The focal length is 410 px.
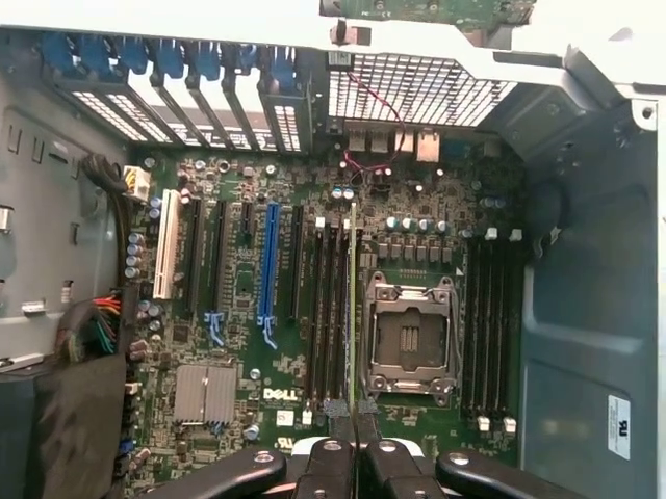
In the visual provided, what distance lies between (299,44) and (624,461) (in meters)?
0.269

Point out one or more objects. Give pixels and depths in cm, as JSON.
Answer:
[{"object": "empty processor socket", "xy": [408, 337], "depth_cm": 32.7}]

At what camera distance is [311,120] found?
0.285 meters

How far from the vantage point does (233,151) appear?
13.37 inches

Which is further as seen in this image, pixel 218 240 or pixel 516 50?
pixel 218 240

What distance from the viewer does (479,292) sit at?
332mm

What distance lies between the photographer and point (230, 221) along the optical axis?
334 millimetres

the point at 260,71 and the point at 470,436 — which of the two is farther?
the point at 470,436

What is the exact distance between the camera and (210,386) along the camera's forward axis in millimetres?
314

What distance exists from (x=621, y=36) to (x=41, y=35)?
304 millimetres

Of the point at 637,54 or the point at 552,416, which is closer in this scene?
the point at 637,54

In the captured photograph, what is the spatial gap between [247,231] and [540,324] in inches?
9.33

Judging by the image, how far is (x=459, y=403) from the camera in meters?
0.326

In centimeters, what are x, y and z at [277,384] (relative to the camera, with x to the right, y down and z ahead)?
(-4.3, 10.3, 32.5)

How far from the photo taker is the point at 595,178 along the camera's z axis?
250mm

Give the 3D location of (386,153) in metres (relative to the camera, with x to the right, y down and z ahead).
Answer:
(0.045, -0.083, 0.335)

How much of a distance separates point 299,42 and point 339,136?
5.60 inches

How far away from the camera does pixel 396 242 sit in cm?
33.4
